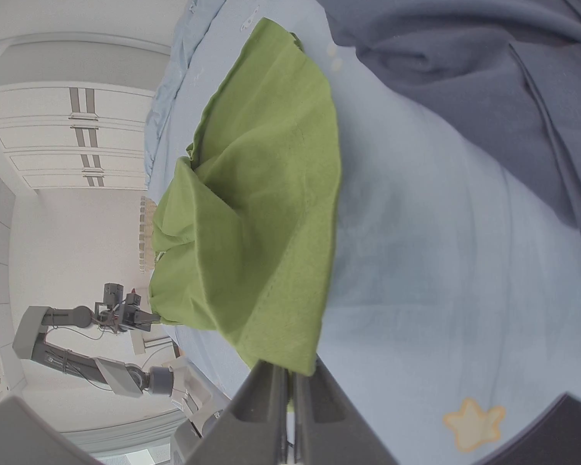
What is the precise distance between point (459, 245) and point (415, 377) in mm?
72

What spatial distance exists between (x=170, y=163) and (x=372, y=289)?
65.3 cm

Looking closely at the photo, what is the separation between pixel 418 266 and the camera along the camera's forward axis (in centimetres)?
8.5

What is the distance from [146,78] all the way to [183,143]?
1261 mm

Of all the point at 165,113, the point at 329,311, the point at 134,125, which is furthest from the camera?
the point at 134,125

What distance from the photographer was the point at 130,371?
341mm

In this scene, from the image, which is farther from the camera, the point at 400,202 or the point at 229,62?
the point at 229,62

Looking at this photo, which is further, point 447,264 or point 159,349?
point 159,349

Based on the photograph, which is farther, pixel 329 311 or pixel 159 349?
pixel 159 349

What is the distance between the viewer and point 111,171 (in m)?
1.609

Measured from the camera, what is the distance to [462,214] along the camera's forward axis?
71 mm

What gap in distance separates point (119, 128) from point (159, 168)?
1.045 m

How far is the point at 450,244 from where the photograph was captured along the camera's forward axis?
0.075 meters

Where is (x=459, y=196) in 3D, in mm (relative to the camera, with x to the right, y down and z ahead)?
(74, -17, 72)

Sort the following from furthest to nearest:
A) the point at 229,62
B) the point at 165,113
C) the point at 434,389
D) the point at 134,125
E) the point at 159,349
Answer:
the point at 159,349
the point at 134,125
the point at 165,113
the point at 229,62
the point at 434,389

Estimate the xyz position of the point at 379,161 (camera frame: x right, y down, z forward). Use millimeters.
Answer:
(48, -38, 100)

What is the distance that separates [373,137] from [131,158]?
226.8 cm

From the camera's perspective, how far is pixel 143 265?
1.819ft

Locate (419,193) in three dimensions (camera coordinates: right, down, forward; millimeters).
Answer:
(62, -19, 85)

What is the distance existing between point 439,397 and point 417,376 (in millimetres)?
17

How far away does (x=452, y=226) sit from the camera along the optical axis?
7.4cm

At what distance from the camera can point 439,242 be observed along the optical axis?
79 mm

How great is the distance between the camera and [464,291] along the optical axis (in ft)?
0.226
